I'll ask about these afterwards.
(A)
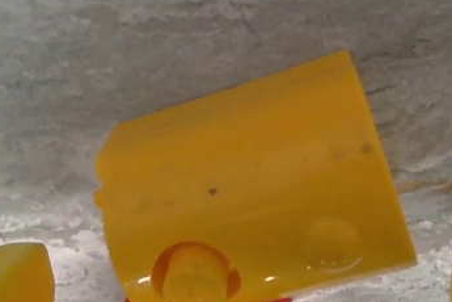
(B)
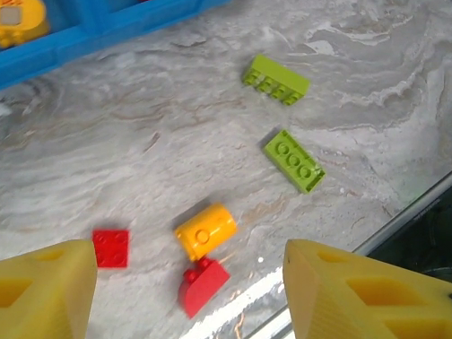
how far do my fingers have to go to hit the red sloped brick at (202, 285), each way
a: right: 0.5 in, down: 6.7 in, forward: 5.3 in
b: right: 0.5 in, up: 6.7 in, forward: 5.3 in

a

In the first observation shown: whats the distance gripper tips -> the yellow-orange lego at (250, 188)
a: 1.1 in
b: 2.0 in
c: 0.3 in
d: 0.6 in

a

